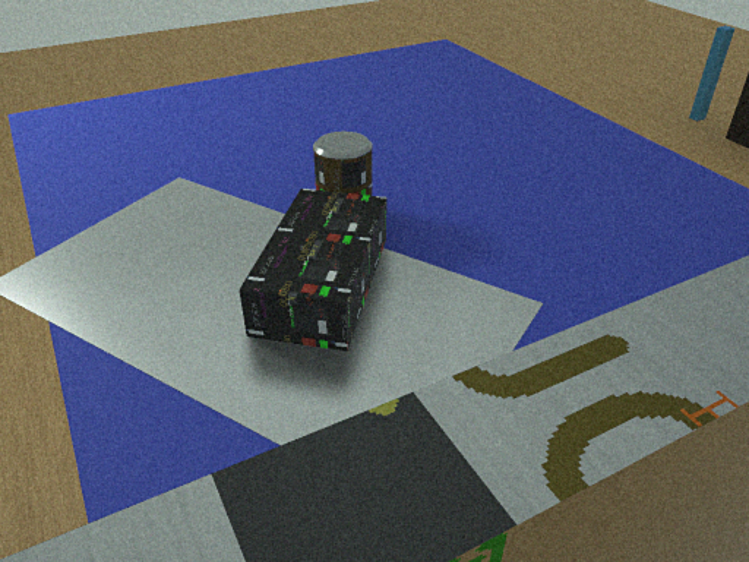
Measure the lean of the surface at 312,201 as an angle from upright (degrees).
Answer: around 90°
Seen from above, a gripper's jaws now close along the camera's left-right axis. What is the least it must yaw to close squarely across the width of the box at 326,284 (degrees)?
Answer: around 12°
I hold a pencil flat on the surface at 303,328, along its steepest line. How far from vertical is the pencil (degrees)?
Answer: around 0°
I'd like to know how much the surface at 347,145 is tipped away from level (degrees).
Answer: around 0°
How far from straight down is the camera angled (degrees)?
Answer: around 53°
